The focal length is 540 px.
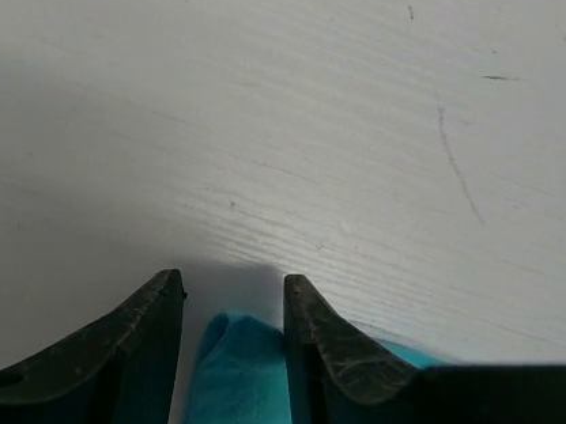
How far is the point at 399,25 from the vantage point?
17.0 cm

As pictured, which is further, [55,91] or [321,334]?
[55,91]

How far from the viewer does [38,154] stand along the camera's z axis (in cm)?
14.0

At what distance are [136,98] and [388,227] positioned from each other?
8.4cm

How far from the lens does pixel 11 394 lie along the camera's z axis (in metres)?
0.06

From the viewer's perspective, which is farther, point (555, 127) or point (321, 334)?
point (555, 127)

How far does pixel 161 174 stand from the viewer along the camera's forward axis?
0.489 ft

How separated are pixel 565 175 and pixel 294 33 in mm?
104

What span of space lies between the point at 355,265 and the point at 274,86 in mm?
59

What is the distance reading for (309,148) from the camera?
0.16 meters

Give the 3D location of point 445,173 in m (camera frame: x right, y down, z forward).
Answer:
(0.052, -0.012, 0.173)

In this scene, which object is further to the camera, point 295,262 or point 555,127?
point 555,127

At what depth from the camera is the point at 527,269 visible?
7.13 inches

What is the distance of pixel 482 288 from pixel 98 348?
0.13 meters

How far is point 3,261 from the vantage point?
13.7 centimetres

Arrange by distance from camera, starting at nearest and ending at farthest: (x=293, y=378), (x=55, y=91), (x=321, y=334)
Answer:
(x=321, y=334) < (x=293, y=378) < (x=55, y=91)

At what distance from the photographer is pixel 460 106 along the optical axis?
175 millimetres

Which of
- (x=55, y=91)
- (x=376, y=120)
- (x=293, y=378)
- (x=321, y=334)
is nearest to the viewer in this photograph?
(x=321, y=334)

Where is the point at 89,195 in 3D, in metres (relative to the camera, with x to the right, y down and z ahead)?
(-0.053, -0.005, 0.143)

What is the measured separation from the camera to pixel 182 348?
150 mm

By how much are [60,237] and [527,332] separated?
0.494 feet

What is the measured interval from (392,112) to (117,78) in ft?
0.27

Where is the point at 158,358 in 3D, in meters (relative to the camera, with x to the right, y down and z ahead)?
(-0.027, 0.032, 0.115)
